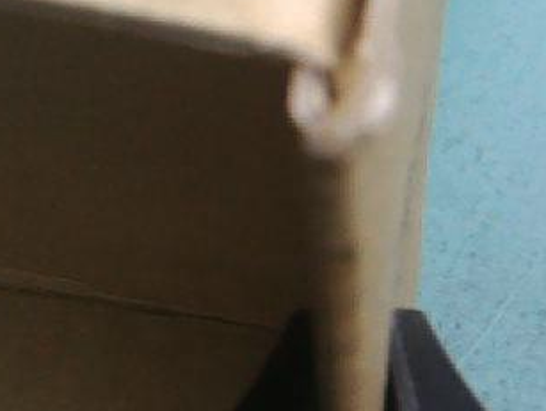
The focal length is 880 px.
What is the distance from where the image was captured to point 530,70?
1.039ft

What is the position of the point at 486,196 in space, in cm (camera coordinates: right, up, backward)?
(7.2, 0.3, -29.3)

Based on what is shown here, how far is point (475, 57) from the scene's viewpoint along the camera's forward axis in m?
0.320

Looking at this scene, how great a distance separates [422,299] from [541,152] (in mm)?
71

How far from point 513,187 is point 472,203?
16 mm

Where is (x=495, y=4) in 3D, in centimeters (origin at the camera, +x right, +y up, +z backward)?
(8.6, 7.8, -33.2)

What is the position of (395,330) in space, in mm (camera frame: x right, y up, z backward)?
(15, -16, -110)

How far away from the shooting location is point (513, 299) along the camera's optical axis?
276mm

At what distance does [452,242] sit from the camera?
0.285 meters

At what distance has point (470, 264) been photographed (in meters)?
0.282

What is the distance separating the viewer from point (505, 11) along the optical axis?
330mm

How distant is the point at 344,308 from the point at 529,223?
0.723ft

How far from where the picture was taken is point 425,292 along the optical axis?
0.913 ft

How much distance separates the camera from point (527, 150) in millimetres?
300

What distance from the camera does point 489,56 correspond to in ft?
1.050
